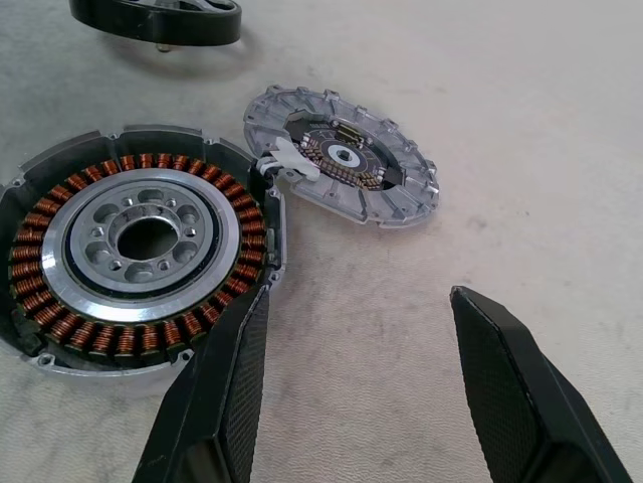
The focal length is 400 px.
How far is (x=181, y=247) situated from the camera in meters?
0.123

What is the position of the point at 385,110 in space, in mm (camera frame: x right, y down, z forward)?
(38, -74, 222)

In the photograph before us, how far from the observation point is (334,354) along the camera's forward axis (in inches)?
5.26

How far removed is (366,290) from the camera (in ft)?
0.497

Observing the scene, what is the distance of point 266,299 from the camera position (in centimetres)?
11.0

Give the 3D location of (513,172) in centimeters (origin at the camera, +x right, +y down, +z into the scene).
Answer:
(10.6, -3.7, 21.3)

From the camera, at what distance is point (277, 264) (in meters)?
0.126

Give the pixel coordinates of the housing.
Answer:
(142,253)

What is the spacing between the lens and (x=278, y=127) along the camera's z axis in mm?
162

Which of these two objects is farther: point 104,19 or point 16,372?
point 104,19

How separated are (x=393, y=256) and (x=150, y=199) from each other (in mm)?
95

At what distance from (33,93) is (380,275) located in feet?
0.580

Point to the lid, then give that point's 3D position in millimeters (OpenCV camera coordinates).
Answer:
[347,166], at (13, -32, 169)

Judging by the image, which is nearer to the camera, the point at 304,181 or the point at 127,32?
the point at 304,181

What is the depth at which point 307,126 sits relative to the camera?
0.181 metres

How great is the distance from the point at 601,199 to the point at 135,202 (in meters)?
0.230

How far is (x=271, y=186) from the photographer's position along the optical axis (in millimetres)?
138

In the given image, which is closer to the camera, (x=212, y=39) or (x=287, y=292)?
(x=287, y=292)

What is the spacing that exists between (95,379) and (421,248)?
12.7 cm
